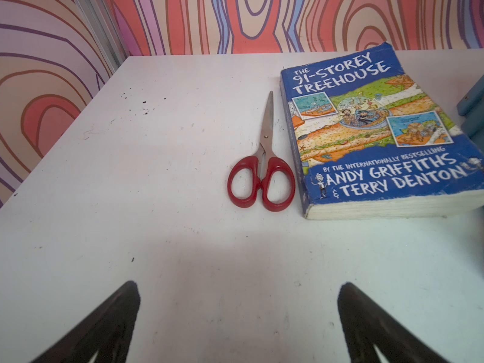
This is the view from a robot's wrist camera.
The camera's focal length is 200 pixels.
**Fingertips: closer than 0.1 metres to the book near column 385, row 159?**
no

